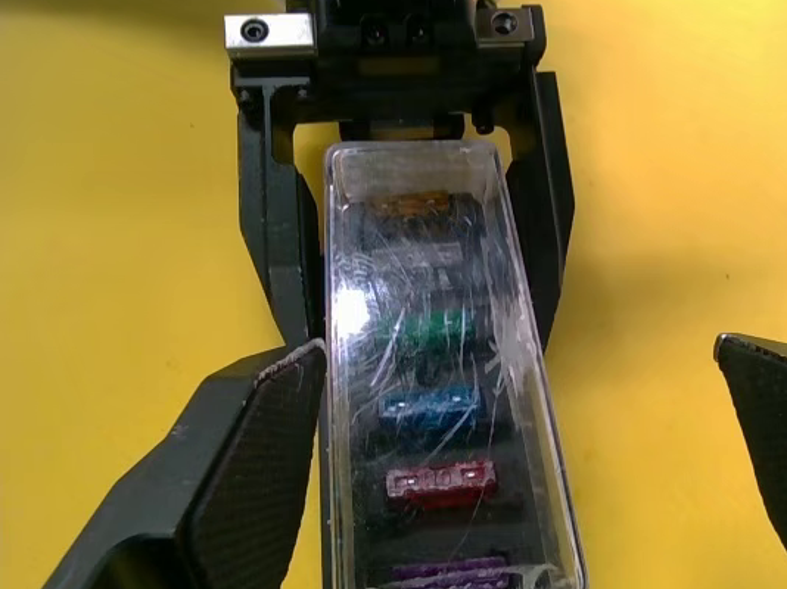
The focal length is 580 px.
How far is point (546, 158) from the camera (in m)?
0.14
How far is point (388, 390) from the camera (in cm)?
11.5
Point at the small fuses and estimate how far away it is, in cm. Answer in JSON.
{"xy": [436, 479], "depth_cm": 10.9}
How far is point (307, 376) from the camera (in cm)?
9.0
